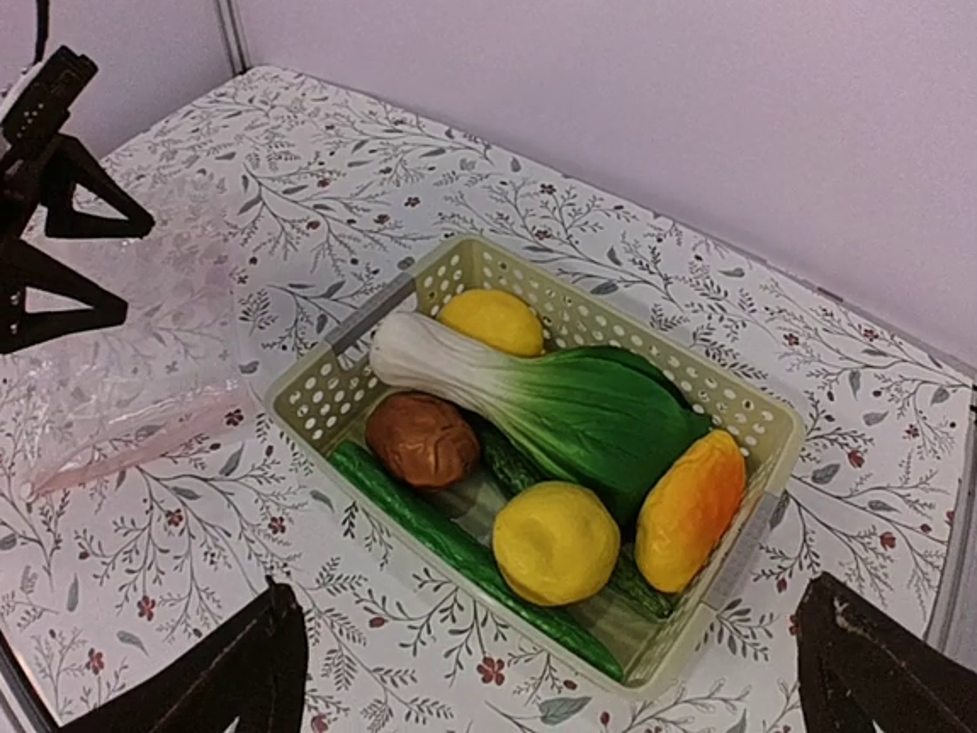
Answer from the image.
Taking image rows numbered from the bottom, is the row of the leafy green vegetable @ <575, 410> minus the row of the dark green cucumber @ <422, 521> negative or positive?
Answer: positive
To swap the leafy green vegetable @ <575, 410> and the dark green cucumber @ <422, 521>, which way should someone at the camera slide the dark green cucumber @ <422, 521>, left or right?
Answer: right
